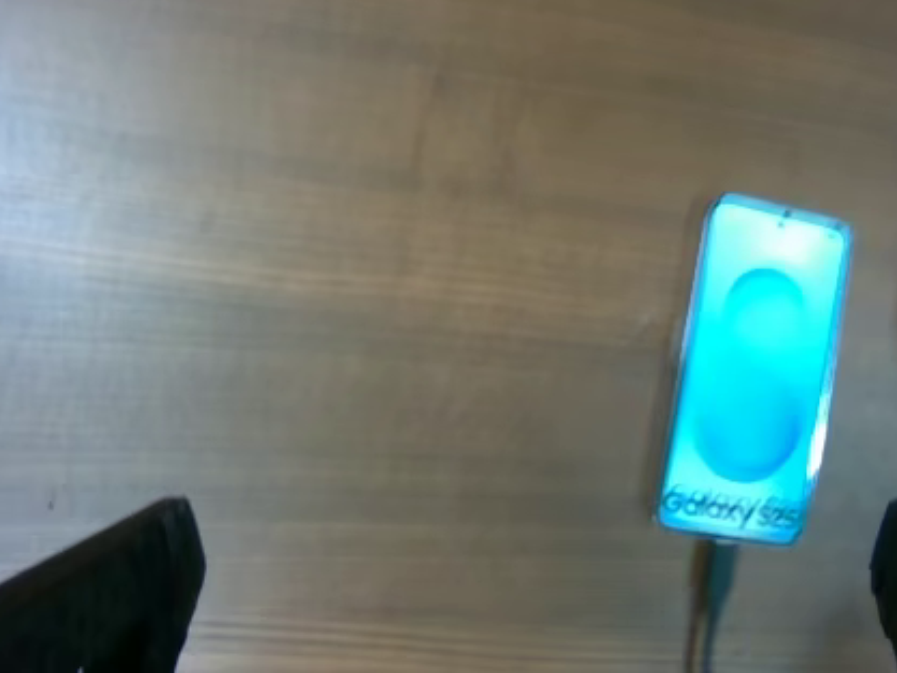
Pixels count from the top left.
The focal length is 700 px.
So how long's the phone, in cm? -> 14.8 centimetres, roughly.
